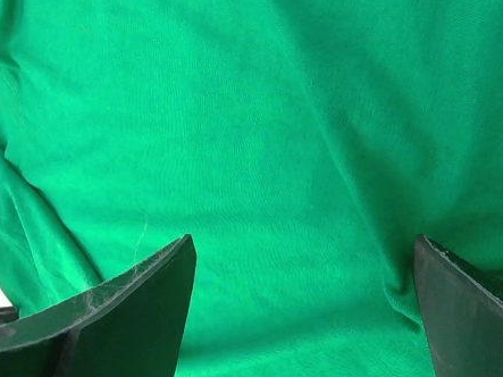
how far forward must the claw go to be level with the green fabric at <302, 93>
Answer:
2.1 inches
